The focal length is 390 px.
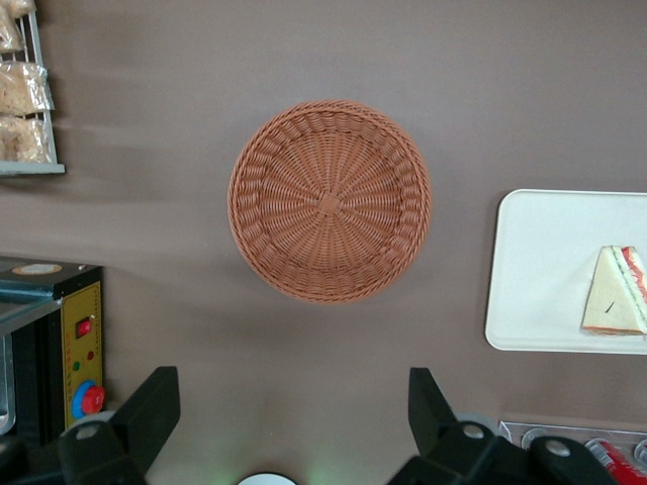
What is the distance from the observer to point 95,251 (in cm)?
64.3

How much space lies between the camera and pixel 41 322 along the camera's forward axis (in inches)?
20.84

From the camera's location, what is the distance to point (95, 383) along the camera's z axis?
65.8cm

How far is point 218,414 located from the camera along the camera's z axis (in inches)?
27.29

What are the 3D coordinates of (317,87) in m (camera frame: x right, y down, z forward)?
(-0.012, -0.241, 0.588)

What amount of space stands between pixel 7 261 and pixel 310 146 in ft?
1.702

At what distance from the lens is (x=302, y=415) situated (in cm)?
69.0

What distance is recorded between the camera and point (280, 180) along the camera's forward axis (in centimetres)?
60.3

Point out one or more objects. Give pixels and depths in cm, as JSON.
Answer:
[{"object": "sandwich", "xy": [613, 306], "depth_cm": 60.2}]

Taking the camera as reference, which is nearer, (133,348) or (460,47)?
(460,47)

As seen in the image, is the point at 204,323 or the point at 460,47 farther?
the point at 204,323

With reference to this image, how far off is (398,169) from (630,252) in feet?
1.297

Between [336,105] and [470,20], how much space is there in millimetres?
241

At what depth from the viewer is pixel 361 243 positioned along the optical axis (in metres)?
0.615

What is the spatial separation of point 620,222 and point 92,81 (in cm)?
84.8

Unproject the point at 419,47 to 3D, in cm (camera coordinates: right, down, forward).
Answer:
(13.7, -29.5, 57.5)

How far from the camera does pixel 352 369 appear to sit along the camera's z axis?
26.45 inches
